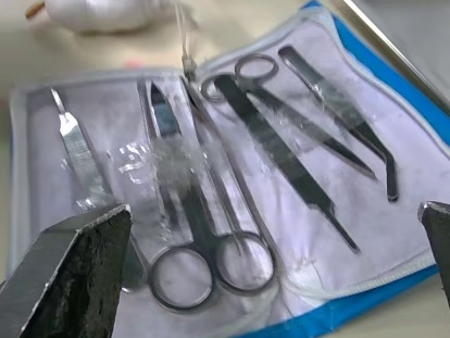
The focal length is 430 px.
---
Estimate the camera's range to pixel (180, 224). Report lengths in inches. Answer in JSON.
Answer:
{"value_in": 6.5}
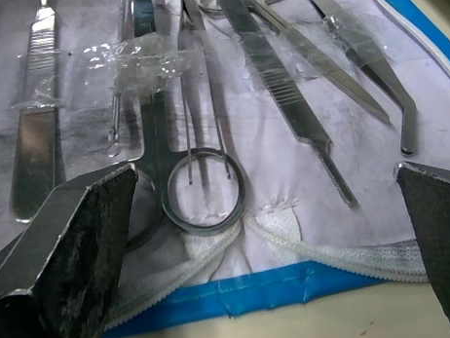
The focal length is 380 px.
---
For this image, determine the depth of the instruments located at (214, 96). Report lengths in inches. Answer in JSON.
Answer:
{"value_in": 5.0}
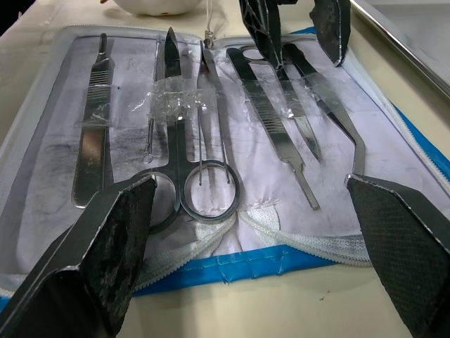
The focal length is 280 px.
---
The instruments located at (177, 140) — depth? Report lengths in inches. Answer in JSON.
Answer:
{"value_in": 4.7}
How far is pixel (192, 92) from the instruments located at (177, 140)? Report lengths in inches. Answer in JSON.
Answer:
{"value_in": 1.3}
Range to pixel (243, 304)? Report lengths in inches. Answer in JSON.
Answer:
{"value_in": 3.2}
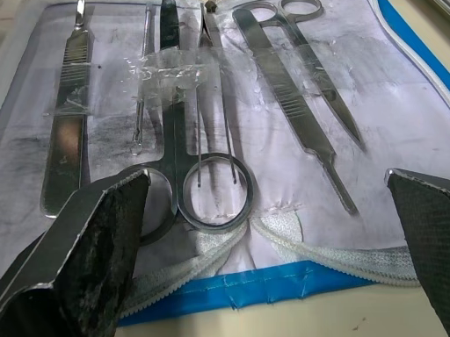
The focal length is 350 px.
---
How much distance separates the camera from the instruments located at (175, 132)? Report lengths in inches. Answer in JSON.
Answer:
{"value_in": 4.7}
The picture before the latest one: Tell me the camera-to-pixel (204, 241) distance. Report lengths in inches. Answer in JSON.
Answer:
{"value_in": 3.7}
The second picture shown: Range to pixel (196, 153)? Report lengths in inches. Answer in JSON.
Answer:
{"value_in": 4.5}
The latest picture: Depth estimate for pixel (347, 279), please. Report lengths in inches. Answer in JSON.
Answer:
{"value_in": 3.6}
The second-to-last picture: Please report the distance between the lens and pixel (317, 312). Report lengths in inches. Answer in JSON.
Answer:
{"value_in": 3.1}
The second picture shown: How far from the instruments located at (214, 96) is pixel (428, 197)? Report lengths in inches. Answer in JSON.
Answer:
{"value_in": 2.8}
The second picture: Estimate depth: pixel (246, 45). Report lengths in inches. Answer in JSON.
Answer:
{"value_in": 5.9}
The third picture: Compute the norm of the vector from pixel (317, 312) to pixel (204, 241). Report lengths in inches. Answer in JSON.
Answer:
{"value_in": 1.6}
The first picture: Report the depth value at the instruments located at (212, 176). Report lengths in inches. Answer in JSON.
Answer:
{"value_in": 7.2}
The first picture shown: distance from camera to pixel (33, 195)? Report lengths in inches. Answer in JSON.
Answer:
{"value_in": 6.9}
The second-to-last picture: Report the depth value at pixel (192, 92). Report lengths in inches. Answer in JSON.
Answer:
{"value_in": 5.5}
